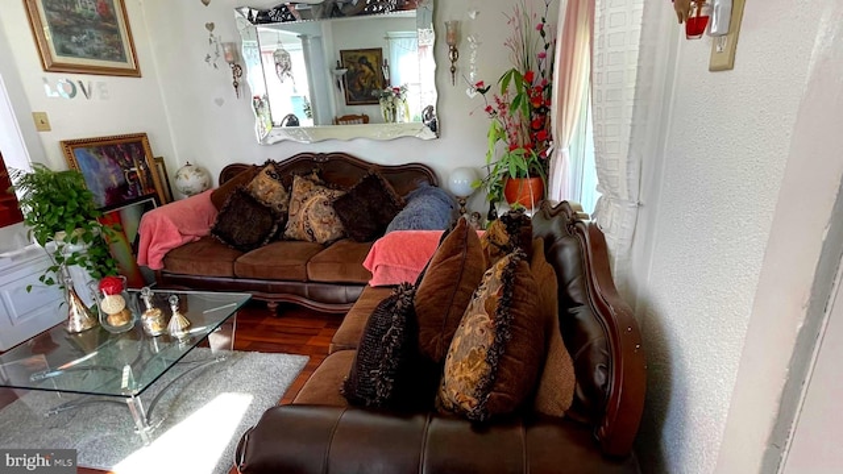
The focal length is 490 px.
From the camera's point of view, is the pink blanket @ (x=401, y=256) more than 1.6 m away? yes
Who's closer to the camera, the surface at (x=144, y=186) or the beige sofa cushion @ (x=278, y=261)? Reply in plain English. Between the surface at (x=144, y=186) and the beige sofa cushion @ (x=278, y=261), the lens is nearest to the beige sofa cushion @ (x=278, y=261).
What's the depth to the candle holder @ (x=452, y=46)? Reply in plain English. Relative to the camera, the candle holder @ (x=452, y=46) sits at a depth of 3.30 m.
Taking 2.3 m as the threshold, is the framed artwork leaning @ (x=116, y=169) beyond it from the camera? yes
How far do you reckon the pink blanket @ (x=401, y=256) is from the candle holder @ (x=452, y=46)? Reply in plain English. distance from the pink blanket @ (x=401, y=256) to the candle holder @ (x=452, y=46) is roughly 1.61 m
